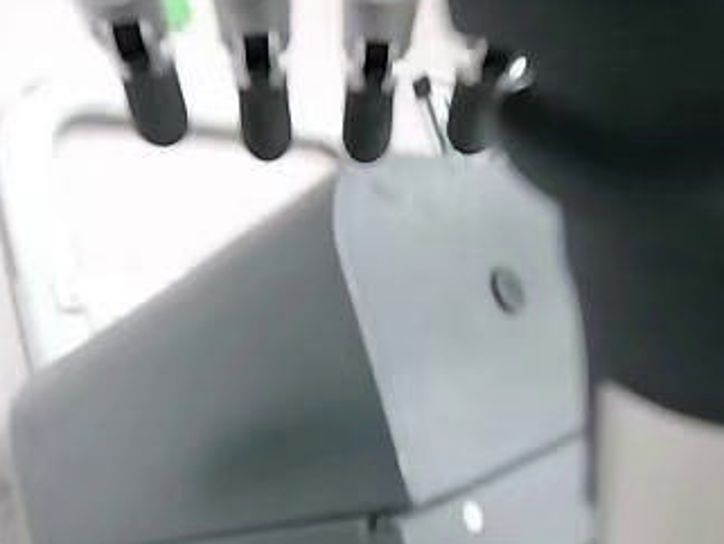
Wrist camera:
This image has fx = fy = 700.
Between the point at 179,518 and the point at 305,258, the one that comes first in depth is the point at 305,258.
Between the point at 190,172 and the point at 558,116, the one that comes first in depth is the point at 558,116.
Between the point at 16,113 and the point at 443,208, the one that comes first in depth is the point at 443,208.
